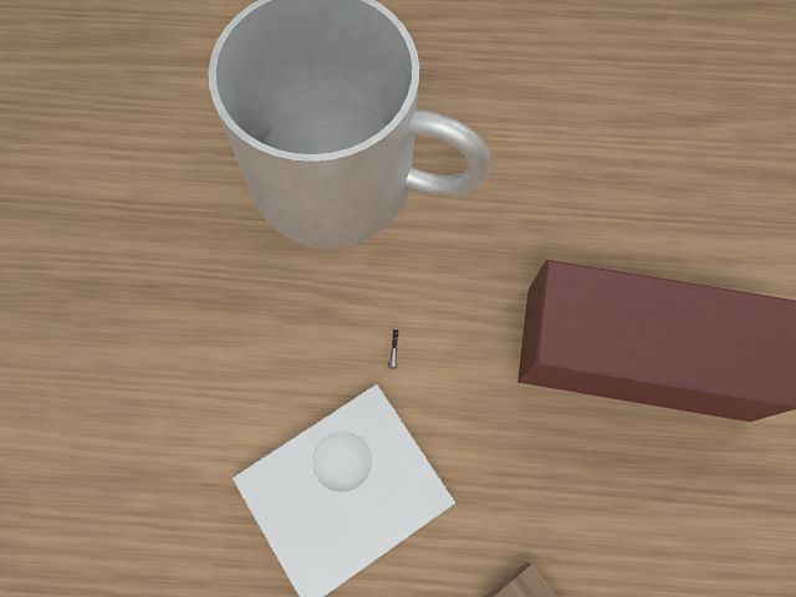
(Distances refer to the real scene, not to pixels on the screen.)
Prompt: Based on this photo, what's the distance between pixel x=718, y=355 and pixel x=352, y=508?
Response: Approx. 6.5 inches.

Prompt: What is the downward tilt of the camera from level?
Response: Approx. 71 deg.

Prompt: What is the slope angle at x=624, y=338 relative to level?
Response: Approx. 0 deg.

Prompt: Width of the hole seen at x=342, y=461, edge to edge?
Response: Approx. 1.0 inches.

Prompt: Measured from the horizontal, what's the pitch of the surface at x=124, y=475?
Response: Approx. 0 deg.

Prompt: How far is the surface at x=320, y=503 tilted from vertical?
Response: Approx. 90 deg.

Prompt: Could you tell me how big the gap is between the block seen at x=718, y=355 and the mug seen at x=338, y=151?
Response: Approx. 1.8 inches.

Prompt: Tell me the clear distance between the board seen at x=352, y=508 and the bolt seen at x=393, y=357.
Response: Approx. 0.4 inches.

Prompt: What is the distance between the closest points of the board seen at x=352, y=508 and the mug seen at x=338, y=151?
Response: Approx. 2.9 inches.

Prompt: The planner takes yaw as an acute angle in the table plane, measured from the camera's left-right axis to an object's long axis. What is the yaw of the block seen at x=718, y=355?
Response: Approx. 10 deg.

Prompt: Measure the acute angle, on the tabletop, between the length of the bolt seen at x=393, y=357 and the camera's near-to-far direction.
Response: Approx. 2 deg.

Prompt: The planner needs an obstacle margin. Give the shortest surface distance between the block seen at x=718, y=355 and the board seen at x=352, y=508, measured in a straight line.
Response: Approx. 2.2 inches.

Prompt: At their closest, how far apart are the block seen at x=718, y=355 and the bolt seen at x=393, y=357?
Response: Approx. 2.2 inches.

